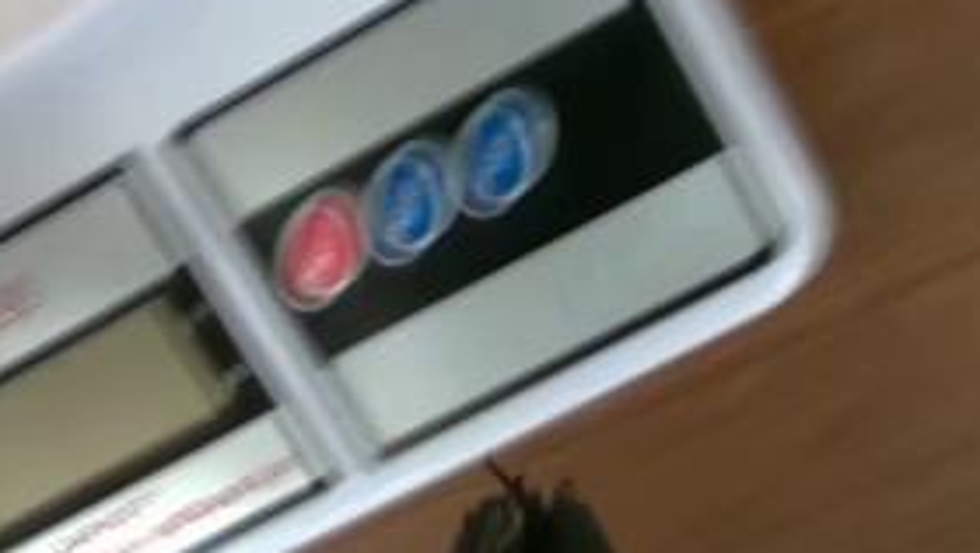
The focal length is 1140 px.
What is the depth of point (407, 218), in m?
0.158
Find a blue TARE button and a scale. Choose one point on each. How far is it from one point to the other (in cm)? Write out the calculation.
Blue TARE button: at (502, 152), depth ≈ 15.5 cm
Scale: at (299, 166), depth ≈ 15.7 cm
Offset in the image plane ≈ 2.8 cm
Depth offset = 15.7 − 15.5 = 0.2 cm
Total distance = √(offset in the image plane² + depth offset²) = √(2.8² + 0.2²) = 2.8 cm
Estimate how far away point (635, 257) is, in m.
0.157
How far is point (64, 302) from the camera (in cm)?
16.2
